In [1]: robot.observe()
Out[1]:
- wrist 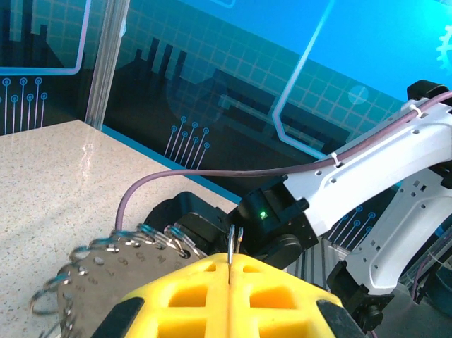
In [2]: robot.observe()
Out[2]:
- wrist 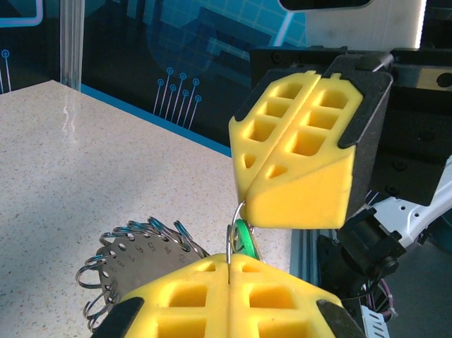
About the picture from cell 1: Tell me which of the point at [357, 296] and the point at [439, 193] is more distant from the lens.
point at [357, 296]

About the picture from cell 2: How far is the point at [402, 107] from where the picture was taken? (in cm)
12.2

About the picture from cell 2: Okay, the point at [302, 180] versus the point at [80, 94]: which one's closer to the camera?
point at [302, 180]

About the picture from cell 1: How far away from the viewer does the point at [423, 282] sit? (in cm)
70.8

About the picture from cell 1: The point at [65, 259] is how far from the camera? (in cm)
42.2

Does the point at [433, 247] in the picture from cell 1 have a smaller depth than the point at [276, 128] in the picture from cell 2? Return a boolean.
false

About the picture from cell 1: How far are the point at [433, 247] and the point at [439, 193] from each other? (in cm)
49.5

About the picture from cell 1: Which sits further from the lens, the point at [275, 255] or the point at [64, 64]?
point at [64, 64]

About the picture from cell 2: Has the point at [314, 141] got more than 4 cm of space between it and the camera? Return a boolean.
true

